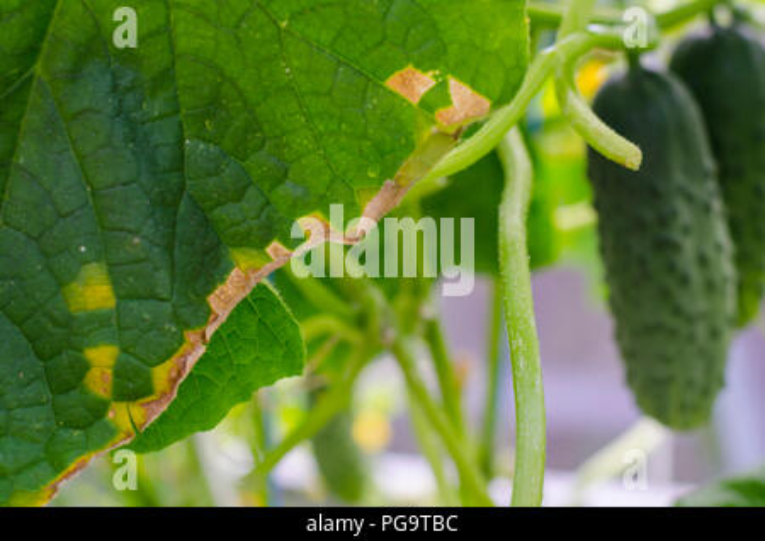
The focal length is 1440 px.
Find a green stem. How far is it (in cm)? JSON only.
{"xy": [521, 324], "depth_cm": 30.5}
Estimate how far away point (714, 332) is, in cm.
44.4
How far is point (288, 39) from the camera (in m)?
0.289
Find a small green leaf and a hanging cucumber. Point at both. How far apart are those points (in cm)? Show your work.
Small green leaf: pixel (232, 370), depth ≈ 33.2 cm
Hanging cucumber: pixel (663, 249), depth ≈ 43.1 cm
Offset across the image ≈ 12.2 cm
Depth offset = 43.1 - 33.2 = 9.9 cm
Total distance = √(offset across the image² + depth offset²) = √(12.2² + 9.9²) = 15.7 cm
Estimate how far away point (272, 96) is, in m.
0.289
